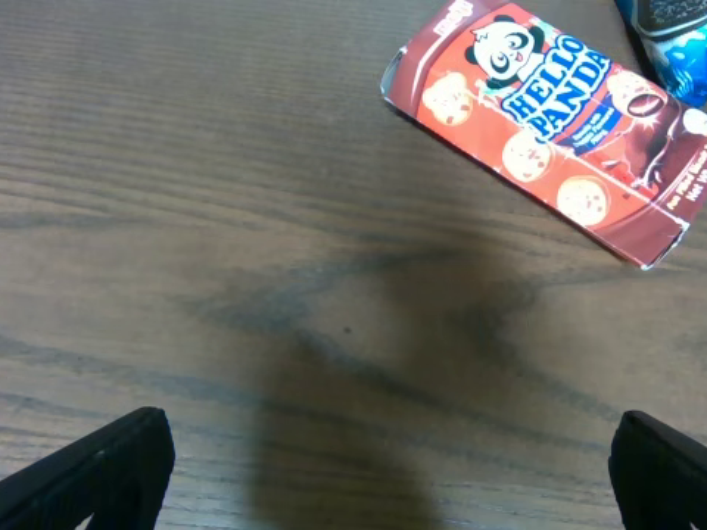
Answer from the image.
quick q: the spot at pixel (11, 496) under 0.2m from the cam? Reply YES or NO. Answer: YES
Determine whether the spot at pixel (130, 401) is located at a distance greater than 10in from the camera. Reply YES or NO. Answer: NO
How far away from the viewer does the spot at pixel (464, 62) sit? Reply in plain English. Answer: The camera sees the spot at pixel (464, 62) at a depth of 203mm.
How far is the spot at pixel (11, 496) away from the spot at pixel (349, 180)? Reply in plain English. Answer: Between the spot at pixel (11, 496) and the spot at pixel (349, 180), the distance is 184mm.
